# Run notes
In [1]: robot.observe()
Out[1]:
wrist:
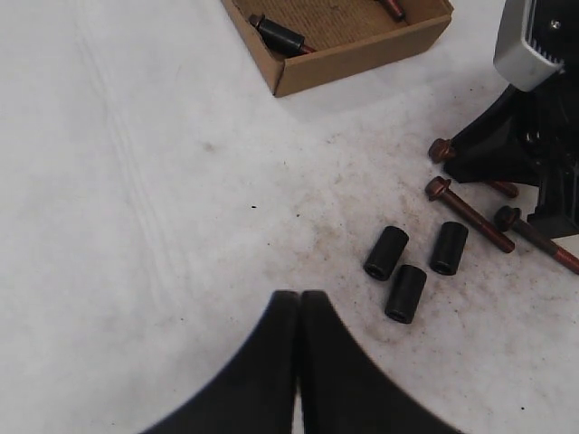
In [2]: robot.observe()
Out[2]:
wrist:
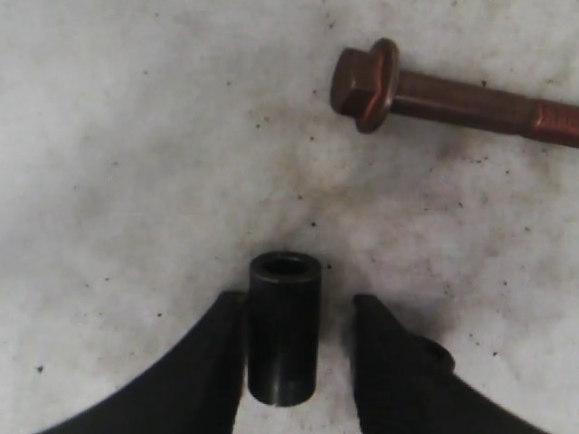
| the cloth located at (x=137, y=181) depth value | 4.2 inches |
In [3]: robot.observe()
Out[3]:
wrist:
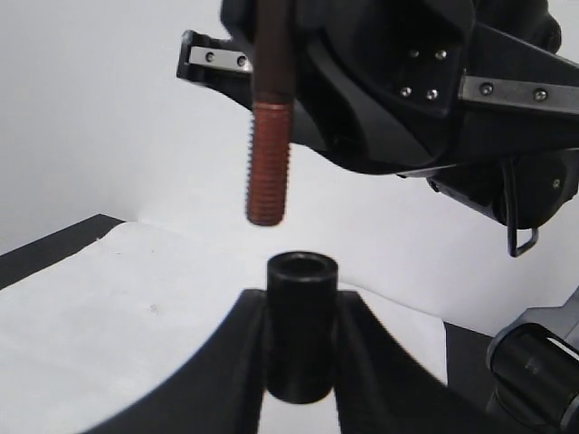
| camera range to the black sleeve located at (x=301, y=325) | 3.9 inches |
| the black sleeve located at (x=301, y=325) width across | 0.6 inches |
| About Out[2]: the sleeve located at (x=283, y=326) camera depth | 4.0 inches |
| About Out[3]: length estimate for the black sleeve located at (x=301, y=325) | 1.4 inches |
